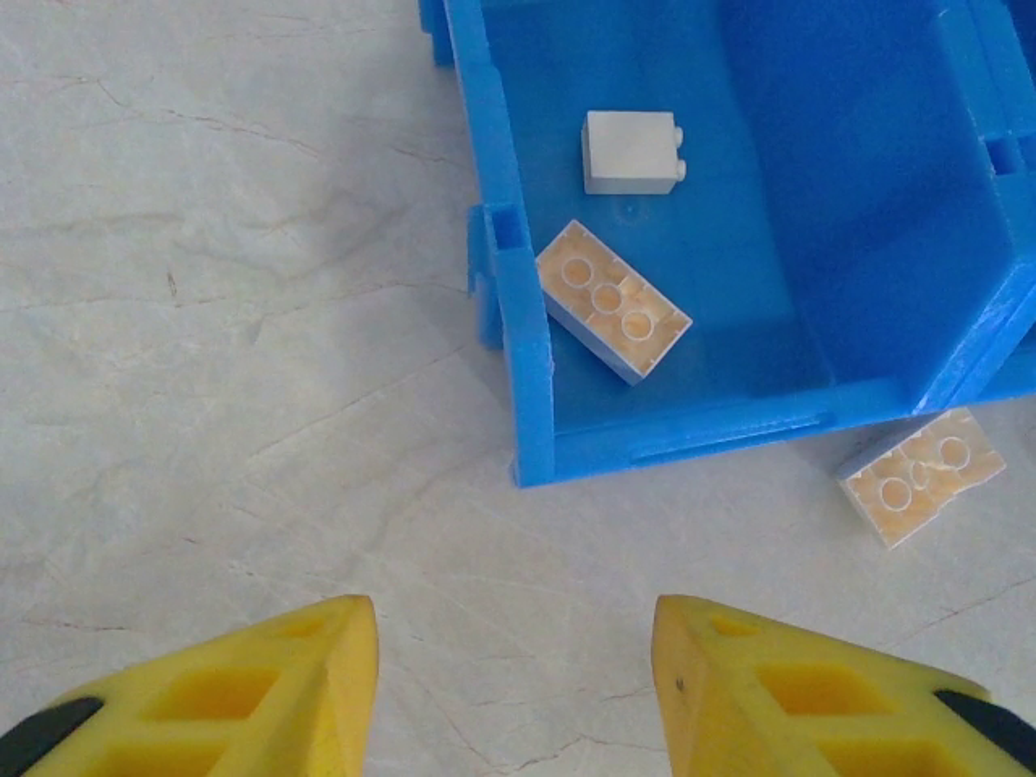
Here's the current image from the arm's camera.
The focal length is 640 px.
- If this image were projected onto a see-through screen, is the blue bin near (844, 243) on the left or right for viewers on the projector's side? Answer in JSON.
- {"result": "right"}
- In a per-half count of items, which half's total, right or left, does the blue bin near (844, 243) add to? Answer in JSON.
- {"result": "right"}
